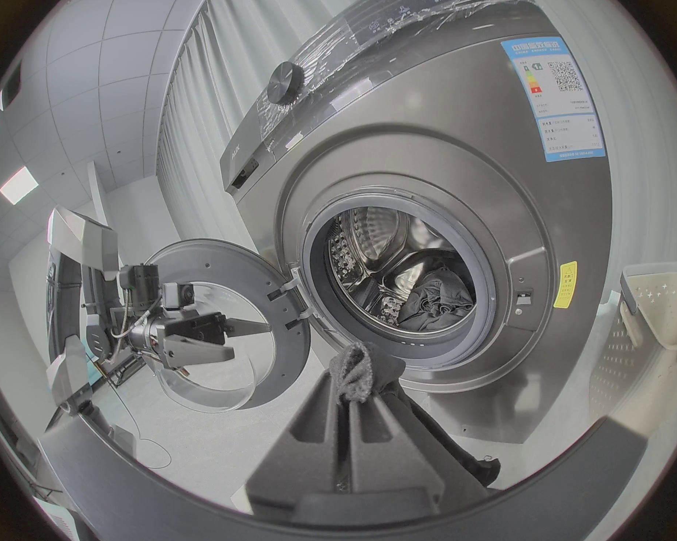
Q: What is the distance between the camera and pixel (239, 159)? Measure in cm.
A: Approximately 31.5 centimetres.
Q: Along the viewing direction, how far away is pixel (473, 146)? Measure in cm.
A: Somewhere near 12.9 centimetres.
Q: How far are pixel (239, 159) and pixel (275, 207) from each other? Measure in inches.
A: Estimated: 5.1 inches.
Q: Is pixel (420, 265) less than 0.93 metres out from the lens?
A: yes
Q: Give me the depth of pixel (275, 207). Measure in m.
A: Looks like 0.335 metres.
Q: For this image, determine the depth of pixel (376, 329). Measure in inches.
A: It's about 17.1 inches away.
